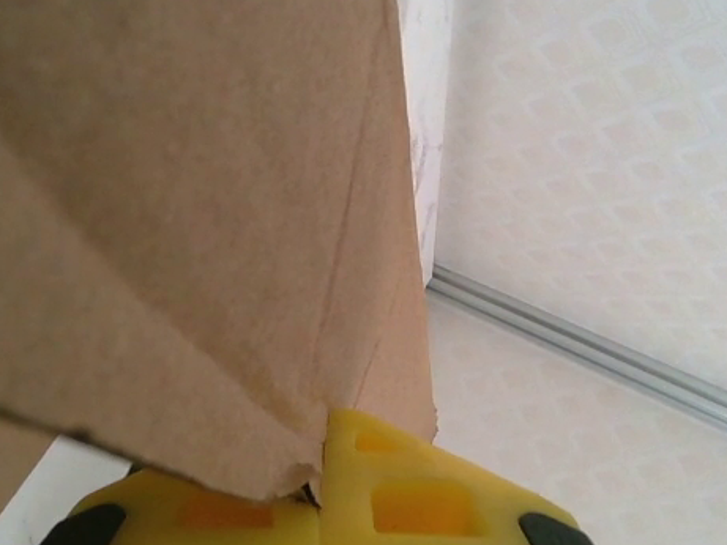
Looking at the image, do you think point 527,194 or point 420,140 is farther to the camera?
point 527,194

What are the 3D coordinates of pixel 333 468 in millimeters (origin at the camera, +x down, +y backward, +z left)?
(23, -73, 4)

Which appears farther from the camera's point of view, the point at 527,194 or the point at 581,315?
the point at 581,315

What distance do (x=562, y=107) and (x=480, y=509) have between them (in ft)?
1.880

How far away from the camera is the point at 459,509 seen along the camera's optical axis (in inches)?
2.73

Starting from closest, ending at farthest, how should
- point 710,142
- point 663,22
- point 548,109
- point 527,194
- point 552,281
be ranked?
point 663,22, point 710,142, point 548,109, point 527,194, point 552,281

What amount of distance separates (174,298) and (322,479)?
27 millimetres

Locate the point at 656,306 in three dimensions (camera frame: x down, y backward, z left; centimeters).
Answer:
(3.8, -72.7, -33.2)

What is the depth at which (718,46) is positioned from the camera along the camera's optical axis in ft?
1.531

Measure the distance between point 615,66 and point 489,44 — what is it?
11.2 centimetres

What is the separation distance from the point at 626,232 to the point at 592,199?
52mm

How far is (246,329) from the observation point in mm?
78

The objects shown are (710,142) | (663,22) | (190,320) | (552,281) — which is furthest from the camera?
(552,281)

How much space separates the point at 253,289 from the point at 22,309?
0.118ft

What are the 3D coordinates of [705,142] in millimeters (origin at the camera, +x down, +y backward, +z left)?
(-110, -534, -287)

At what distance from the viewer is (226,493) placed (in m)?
0.066

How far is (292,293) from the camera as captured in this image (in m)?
0.089

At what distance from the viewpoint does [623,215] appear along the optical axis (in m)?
0.647

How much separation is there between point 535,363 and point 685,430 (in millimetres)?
189

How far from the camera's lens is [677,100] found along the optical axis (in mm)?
516

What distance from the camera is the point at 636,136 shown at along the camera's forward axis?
0.564m

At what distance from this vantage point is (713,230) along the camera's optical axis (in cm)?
60.0

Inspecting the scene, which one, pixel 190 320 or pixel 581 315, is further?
pixel 581 315
